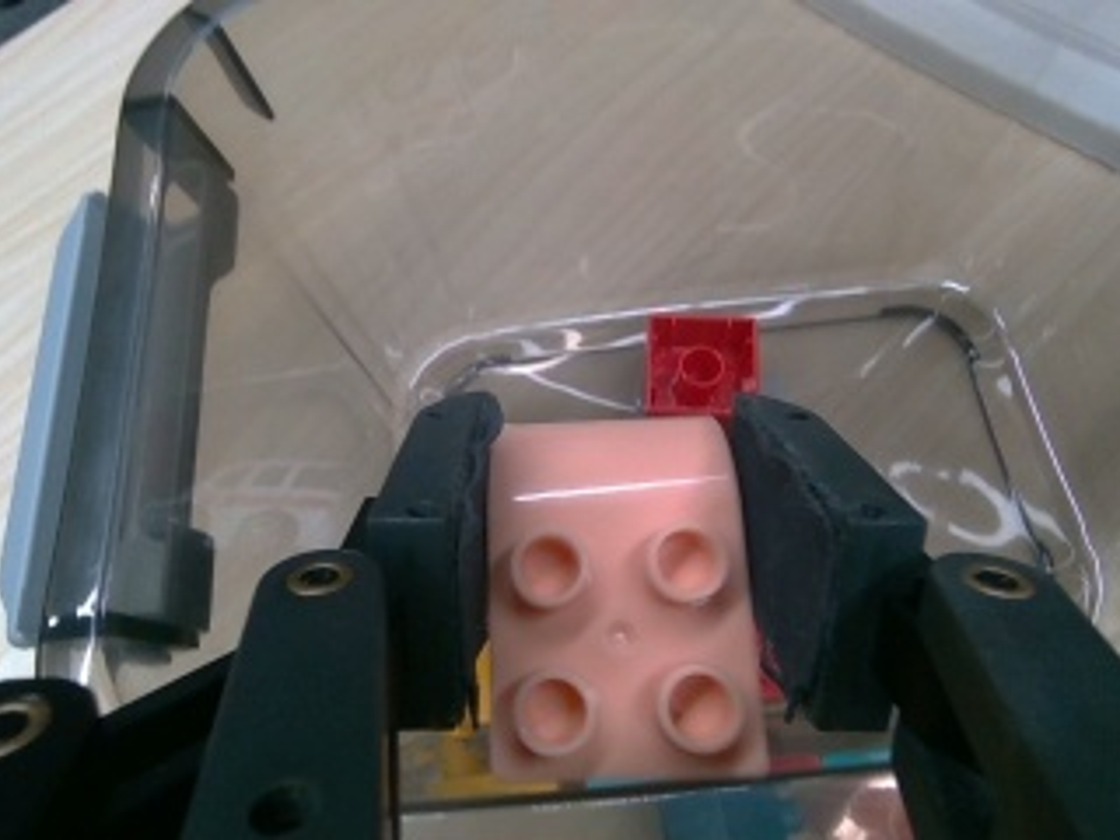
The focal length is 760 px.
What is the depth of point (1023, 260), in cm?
25.6
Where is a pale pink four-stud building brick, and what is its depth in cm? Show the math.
Location: (617, 607)
Edges: (619, 420), (630, 777)
Apparent size = sqrt((630 - 619)^2 + (777 - 420)^2) = 357 px
Actual size ≈ 4.2 cm
Depth = focal length * actual size / apparent size = 760 * 4.2 / 357 = 8.9 cm
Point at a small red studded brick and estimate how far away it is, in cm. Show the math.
Location: (705, 365)
Edges: (650, 364), (759, 369)
Apparent size = sqrt((759 - 650)^2 + (369 - 364)^2) = 109 px
Actual size ≈ 3.1 cm
Depth = focal length * actual size / apparent size = 760 * 3.1 / 109 = 21.6 cm
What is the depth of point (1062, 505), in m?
0.224
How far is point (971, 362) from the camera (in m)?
0.243
